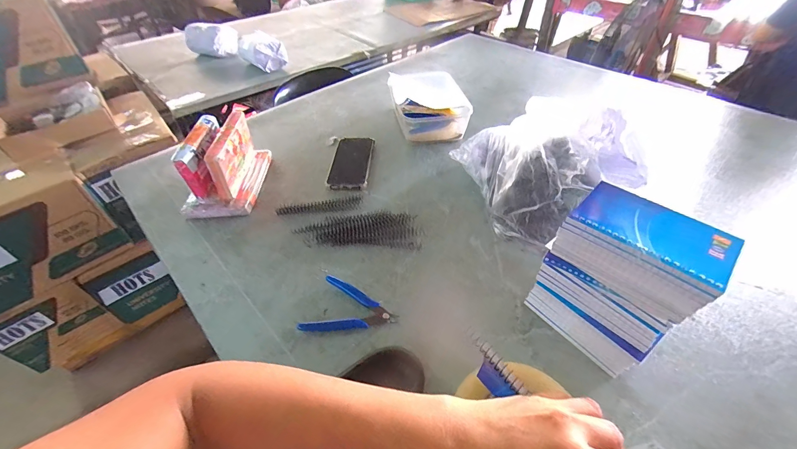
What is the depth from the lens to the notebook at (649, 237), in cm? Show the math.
Edges: (585, 197), (734, 269)
Actual size across the view: about 15.7 cm
Size in the image = sqrt((734 - 585)^2 + (269 - 197)^2) = 165 px
Focal length: about 350 px
Distance from the camera = focal length * actual size / size in the image = 350 * 15.7 / 165 = 33.3 cm
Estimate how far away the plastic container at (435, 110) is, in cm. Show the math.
Edges: (393, 106), (472, 106)
Actual size across the view: about 19.0 cm
Size in the image = 472 - 393 = 79 px
Distance from the camera = focal length * actual size / size in the image = 350 * 19.0 / 79 = 84.2 cm
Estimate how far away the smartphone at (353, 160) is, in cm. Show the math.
Edges: (350, 137), (350, 189)
Actual size across the view: about 10.8 cm
Size in the image = 189 - 137 = 52 px
Distance from the camera = focal length * actual size / size in the image = 350 * 10.8 / 52 = 72.7 cm
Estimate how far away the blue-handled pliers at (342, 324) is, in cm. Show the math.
Edges: (301, 323), (389, 323)
Actual size across the view: about 11.9 cm
Size in the image = 389 - 301 = 88 px
Distance from the camera = focal length * actual size / size in the image = 350 * 11.9 / 88 = 47.3 cm
